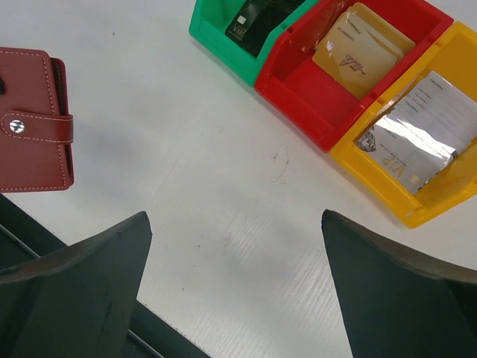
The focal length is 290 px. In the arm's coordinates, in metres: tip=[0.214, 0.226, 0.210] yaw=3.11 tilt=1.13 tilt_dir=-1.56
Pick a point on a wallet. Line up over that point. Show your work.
Wallet: pixel (35, 119)
Where the gripper would land: (254, 239)
Error right in the picture ≈ -0.146 m
Error up in the picture ≈ 0.074 m
Picture right, in the arm's axes = (cos(yaw), sin(yaw)) = (cos(3.11), sin(3.11)) = (-1.000, 0.032)
Picture up, in the arm's axes = (-sin(yaw), cos(yaw)) = (-0.032, -1.000)
Move = error right * picture right + error up * picture up = -0.146 * (-1.000, 0.032) + 0.074 * (-0.032, -1.000) = (0.144, -0.079) m
New position = tip + move = (0.214, 0.226) + (0.144, -0.079) = (0.358, 0.147) m
Length of the move = sqrt(0.144^2 + (-0.079)^2) = 0.164 m
Already lined up (within 0.02 m)? 0.164 >= 0.02, so no
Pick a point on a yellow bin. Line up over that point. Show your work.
Yellow bin: pixel (451, 56)
Where the gripper would land: (254, 239)
Error right in the picture ≈ 0.221 m
Error up in the picture ≈ 0.191 m
Picture right, in the arm's axes = (cos(yaw), sin(yaw)) = (cos(3.11), sin(3.11)) = (-1.000, 0.032)
Picture up, in the arm's axes = (-sin(yaw), cos(yaw)) = (-0.032, -1.000)
Move = error right * picture right + error up * picture up = 0.221 * (-1.000, 0.032) + 0.191 * (-0.032, -1.000) = (-0.227, -0.184) m
New position = tip + move = (0.214, 0.226) + (-0.227, -0.184) = (-0.013, 0.042) m
Length of the move = sqrt((-0.227)^2 + (-0.184)^2) = 0.292 m
Already lined up (within 0.02 m)? 0.292 >= 0.02, so no
